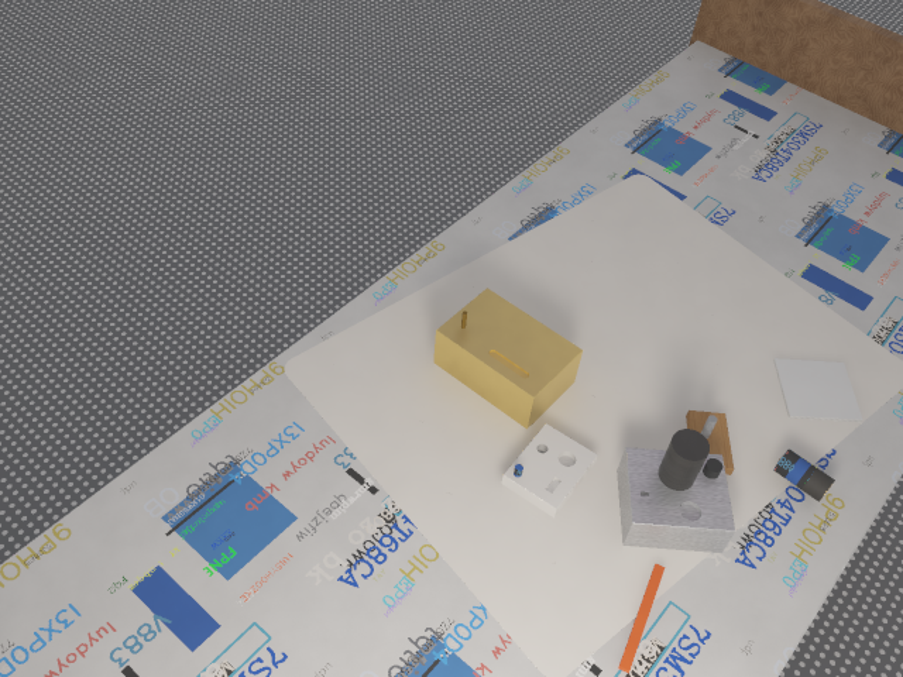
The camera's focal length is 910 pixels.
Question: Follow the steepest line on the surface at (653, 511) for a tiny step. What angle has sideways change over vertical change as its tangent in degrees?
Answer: 90°.

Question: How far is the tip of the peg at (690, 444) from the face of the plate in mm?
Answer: 49 millimetres.

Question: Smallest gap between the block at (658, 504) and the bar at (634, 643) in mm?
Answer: 18 millimetres.

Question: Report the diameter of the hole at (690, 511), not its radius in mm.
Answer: 20 millimetres.

